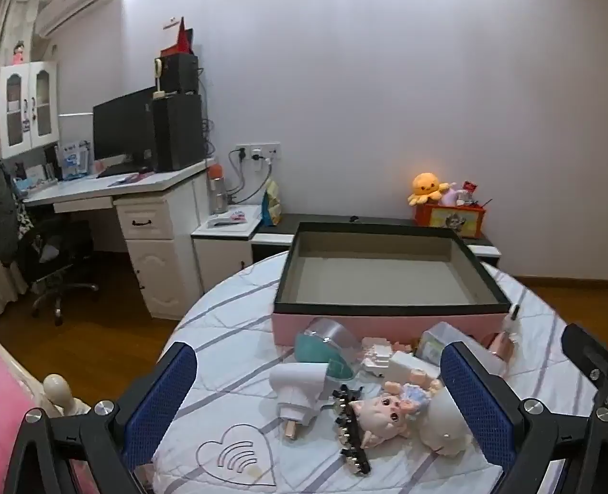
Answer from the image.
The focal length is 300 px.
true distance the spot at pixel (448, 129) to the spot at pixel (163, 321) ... 1.8 metres
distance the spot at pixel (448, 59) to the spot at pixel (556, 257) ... 1.5 metres
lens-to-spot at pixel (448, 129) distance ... 1.3 metres
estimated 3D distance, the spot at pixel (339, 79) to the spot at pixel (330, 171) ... 0.5 metres
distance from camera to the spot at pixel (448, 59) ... 1.2 metres
